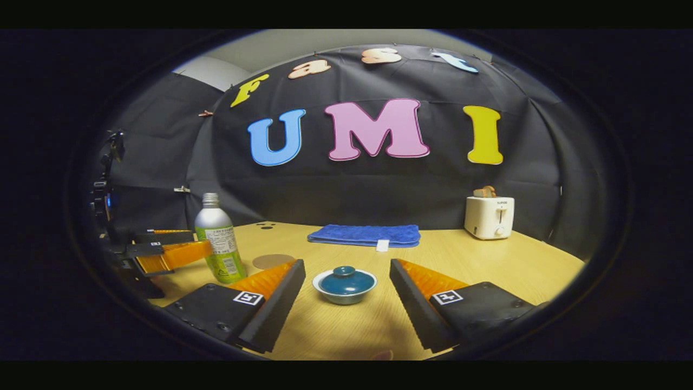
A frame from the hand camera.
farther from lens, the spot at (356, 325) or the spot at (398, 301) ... The spot at (398, 301)
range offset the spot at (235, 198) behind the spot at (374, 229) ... 0.158 meters
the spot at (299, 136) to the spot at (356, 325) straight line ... 0.695 meters
